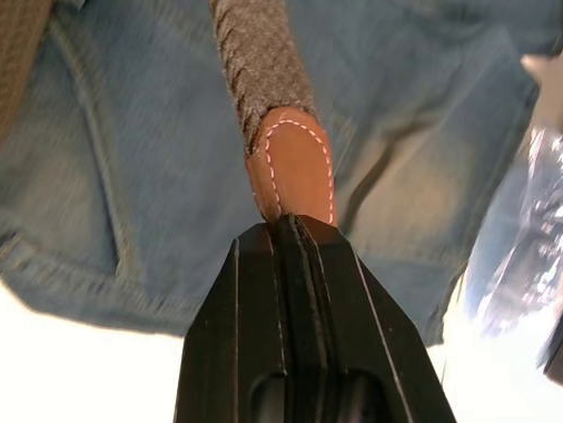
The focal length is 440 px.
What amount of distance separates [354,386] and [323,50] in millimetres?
250

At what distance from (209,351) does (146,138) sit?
0.612 feet

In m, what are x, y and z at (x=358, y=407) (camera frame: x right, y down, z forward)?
(0.010, 0.027, 0.061)

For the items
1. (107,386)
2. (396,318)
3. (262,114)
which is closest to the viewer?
(396,318)

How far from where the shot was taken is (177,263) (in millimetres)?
262

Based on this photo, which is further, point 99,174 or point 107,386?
point 107,386

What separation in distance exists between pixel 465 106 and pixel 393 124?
9.0 centimetres

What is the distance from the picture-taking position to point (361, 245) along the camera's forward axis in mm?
354

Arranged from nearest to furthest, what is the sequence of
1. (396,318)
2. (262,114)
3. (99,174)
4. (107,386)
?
(396,318) < (262,114) < (99,174) < (107,386)

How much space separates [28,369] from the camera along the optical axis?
0.768 feet

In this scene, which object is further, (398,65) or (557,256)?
(557,256)

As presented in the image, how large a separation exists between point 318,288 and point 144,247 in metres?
0.20

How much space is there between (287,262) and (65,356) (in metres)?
0.22

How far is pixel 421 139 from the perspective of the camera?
0.35 m

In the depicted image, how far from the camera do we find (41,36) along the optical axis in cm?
17.7

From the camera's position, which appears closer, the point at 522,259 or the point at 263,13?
the point at 263,13

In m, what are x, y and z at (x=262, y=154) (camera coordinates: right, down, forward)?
(-0.005, -0.013, 0.098)

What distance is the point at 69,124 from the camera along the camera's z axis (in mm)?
198

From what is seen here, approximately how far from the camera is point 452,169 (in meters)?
0.40

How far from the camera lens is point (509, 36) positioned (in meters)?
0.38

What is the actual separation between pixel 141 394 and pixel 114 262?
10.2 cm

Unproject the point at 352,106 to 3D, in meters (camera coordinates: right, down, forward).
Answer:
(0.048, -0.072, 0.303)

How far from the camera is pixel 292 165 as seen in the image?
10.1 cm
